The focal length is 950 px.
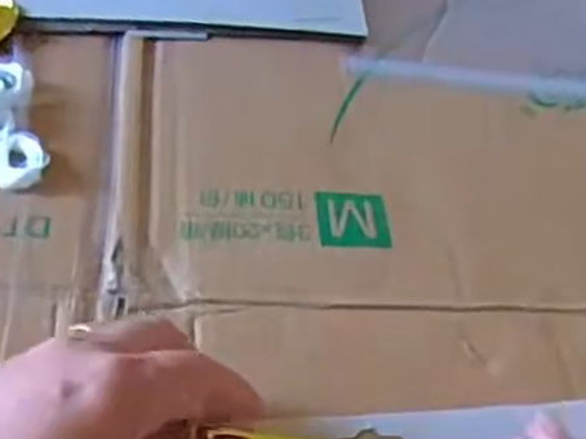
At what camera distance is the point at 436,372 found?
0.402 m

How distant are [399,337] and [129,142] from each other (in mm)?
162

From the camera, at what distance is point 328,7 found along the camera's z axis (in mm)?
550

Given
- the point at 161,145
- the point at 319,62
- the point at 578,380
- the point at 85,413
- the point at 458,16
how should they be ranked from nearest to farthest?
the point at 85,413
the point at 578,380
the point at 161,145
the point at 319,62
the point at 458,16

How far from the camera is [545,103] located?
521mm

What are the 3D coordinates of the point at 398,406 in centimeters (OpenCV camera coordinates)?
(4.2, 7.5, 38.8)

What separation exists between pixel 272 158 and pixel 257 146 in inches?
0.43

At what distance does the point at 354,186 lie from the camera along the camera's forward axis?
1.525 ft

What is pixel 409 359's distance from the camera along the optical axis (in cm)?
40.4

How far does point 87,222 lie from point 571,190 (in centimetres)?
23.7

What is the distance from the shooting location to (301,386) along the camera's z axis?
38.7cm

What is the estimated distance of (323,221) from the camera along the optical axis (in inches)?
17.59

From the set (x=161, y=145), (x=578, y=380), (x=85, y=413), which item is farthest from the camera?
(x=161, y=145)

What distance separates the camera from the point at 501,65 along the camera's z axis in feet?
1.830

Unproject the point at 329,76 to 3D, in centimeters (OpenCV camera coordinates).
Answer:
(2.0, -7.7, 51.7)

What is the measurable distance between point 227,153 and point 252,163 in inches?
0.52

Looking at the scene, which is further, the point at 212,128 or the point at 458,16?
the point at 458,16

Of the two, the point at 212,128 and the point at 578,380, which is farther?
the point at 212,128

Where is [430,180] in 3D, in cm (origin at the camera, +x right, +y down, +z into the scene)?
(6.7, -1.9, 47.4)

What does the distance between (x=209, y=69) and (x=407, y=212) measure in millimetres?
133

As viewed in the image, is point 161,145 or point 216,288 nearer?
point 216,288

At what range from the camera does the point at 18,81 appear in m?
0.461

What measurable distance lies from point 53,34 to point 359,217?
194 mm
